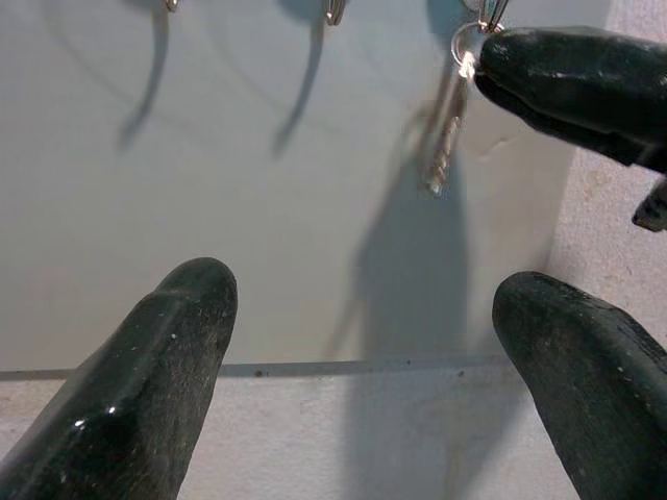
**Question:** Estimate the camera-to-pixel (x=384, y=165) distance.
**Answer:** approx. 20 centimeters

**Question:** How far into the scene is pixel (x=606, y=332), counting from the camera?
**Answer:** approx. 7 centimeters

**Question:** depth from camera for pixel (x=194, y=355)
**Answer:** approx. 7 centimeters

